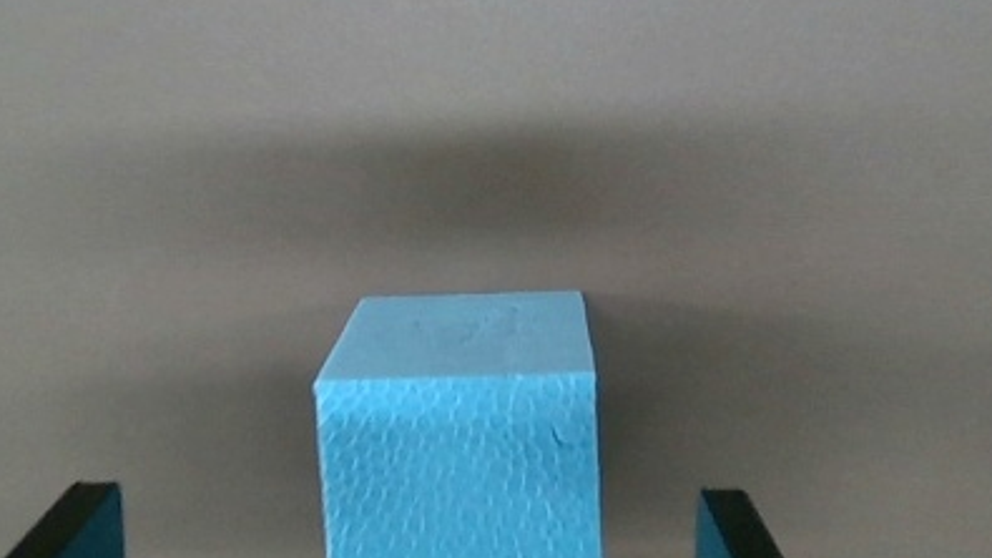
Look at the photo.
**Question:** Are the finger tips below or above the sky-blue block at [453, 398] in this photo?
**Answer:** The finger tips appear below the sky-blue block at [453, 398] in the photo.

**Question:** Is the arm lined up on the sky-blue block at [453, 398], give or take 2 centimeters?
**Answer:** Yep.

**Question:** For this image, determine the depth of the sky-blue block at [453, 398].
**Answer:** Maybe 20.2 centimeters.

